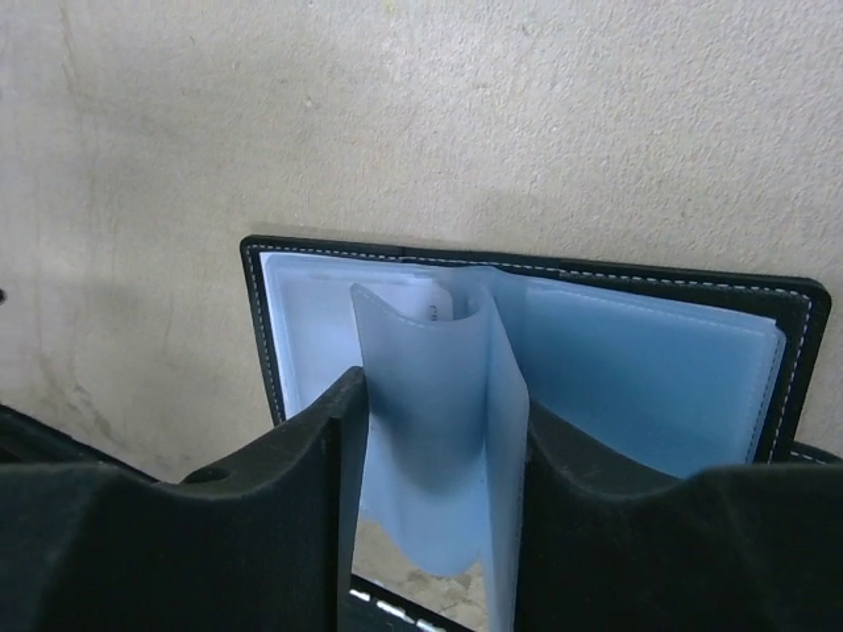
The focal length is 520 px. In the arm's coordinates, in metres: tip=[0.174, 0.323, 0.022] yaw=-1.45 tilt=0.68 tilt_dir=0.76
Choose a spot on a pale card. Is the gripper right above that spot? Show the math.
Pale card: pixel (402, 295)
Going straight down, the gripper lands at: (426, 377)
Gap right in the image ≈ -0.008 m
Gap up in the image ≈ 0.023 m
Image right, in the arm's axes = (cos(yaw), sin(yaw)) = (cos(-1.45), sin(-1.45)) = (0.121, -0.993)
Image up, in the arm's axes = (-sin(yaw), cos(yaw)) = (0.993, 0.121)
Move = gap right * image right + gap up * image up = -0.008 * (0.121, -0.993) + 0.023 * (0.993, 0.121) = (0.022, 0.011) m
Target = tip + move = (0.174, 0.323) + (0.022, 0.011) = (0.196, 0.334) m
Length of the move = sqrt(0.022^2 + 0.011^2) = 0.025 m
Lined up (within 0.02 m)? 0.025 >= 0.02, so no
